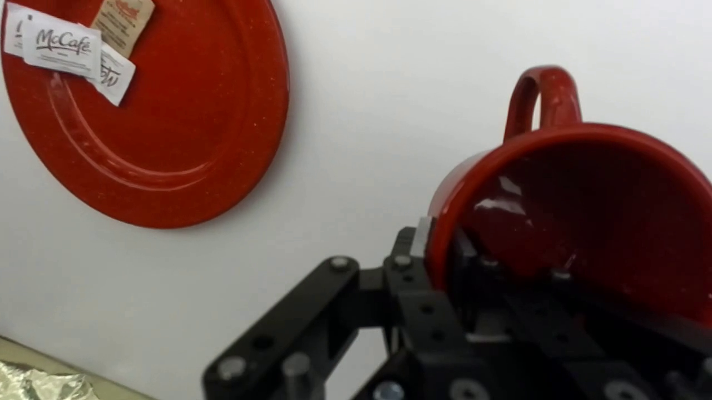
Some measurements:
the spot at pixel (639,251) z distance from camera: 16.1 centimetres
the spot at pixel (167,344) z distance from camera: 43.0 centimetres
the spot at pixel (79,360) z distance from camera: 45.8 centimetres
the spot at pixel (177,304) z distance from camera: 41.3 centimetres
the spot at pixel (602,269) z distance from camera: 18.2 centimetres
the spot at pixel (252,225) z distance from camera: 37.5 centimetres
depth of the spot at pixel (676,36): 27.8 centimetres
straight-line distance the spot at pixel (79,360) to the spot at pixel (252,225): 27.8 centimetres
